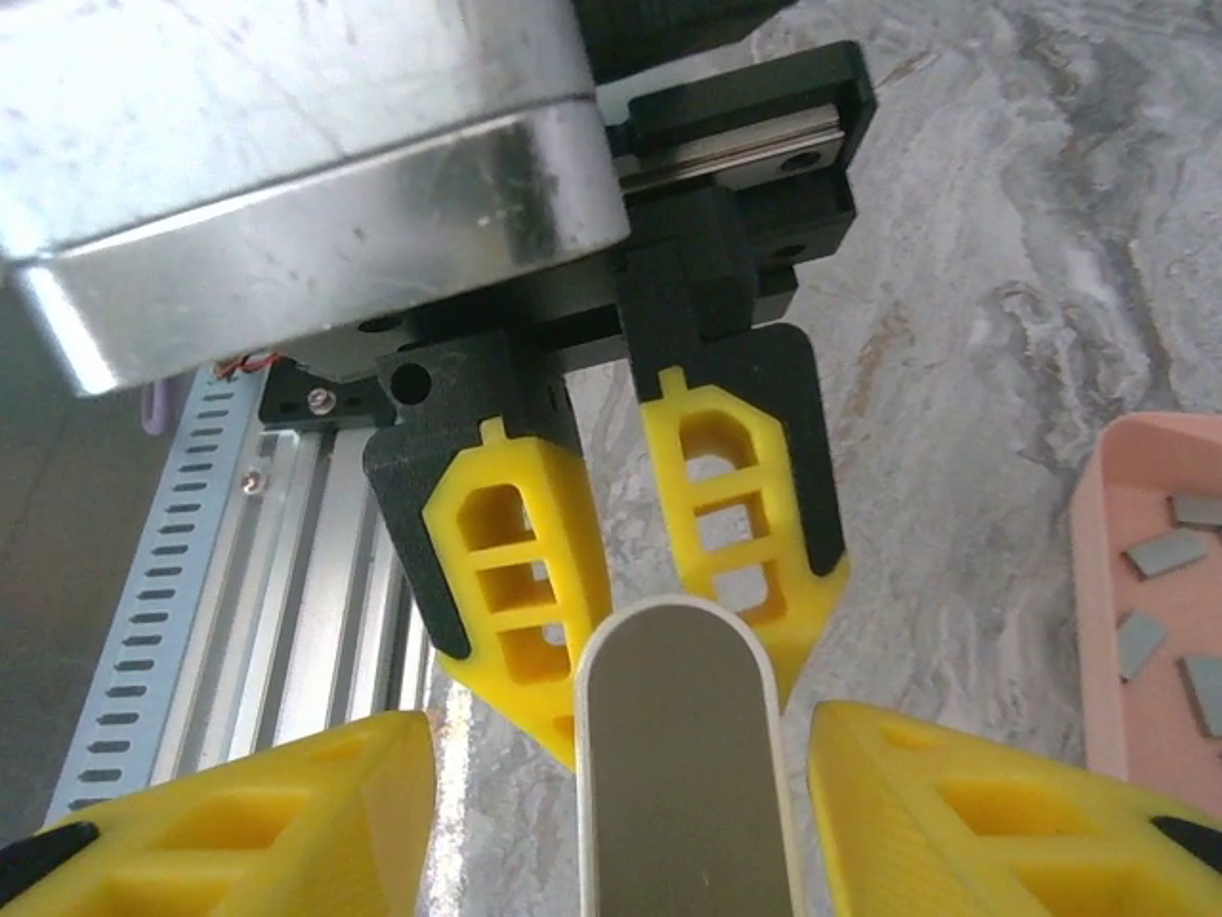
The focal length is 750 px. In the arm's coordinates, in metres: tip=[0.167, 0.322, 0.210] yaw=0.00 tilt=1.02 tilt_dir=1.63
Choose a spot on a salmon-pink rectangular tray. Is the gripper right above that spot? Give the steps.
Salmon-pink rectangular tray: pixel (1148, 740)
Spot straight below the gripper: (624, 748)
Offset right in the image ≈ 0.167 m
Offset up in the image ≈ 0.034 m
Image right, in the arm's axes = (cos(yaw), sin(yaw)) = (cos(0.00), sin(0.00)) = (1.000, 0.000)
Image up, in the arm's axes = (-sin(yaw), cos(yaw)) = (0.000, 1.000)
Move = offset right × image right + offset up × image up = 0.167 × (1.000, 0.000) + 0.034 × (0.000, 1.000) = (0.167, 0.034) m
Target = tip + move = (0.167, 0.322) + (0.167, 0.034) = (0.334, 0.356) m
Distance to move = √(0.167² + 0.034²) = 0.170 m
Lined up (within 0.02 m)? 0.170 ≥ 0.02, so no
